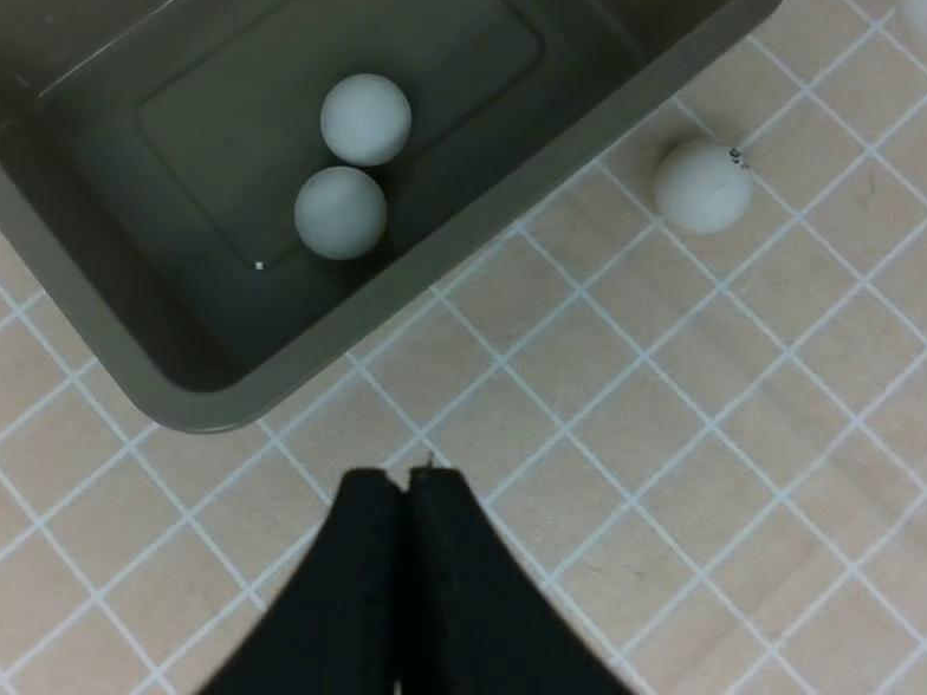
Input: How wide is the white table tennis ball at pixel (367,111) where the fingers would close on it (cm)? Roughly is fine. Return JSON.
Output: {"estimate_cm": 4}
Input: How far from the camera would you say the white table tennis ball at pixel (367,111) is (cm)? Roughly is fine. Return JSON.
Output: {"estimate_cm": 44}
